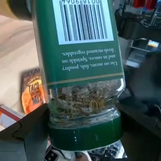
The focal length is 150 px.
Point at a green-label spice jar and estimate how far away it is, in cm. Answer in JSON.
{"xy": [82, 69], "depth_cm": 7.8}
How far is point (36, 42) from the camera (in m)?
0.087
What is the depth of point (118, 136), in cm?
8.0
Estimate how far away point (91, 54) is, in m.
0.079
